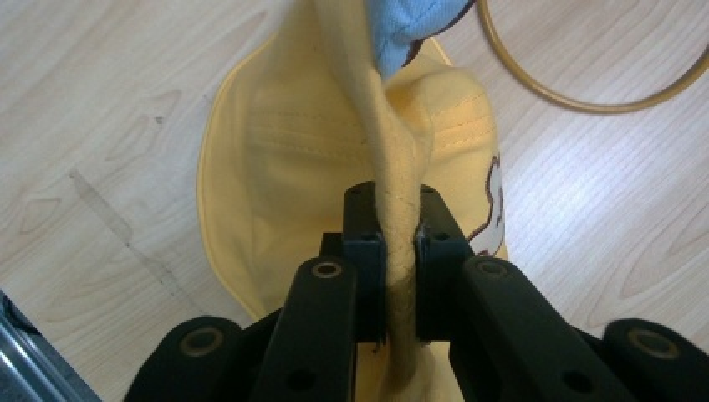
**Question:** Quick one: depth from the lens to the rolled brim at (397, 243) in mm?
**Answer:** 82 mm

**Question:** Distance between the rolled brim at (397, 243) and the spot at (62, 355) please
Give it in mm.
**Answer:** 251 mm

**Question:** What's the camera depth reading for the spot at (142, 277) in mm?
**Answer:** 223 mm

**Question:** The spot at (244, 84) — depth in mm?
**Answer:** 212 mm

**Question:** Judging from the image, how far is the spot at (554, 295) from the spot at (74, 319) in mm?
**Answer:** 297 mm

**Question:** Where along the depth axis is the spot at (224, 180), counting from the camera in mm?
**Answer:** 213 mm

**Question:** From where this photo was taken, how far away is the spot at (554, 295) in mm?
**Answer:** 223 mm

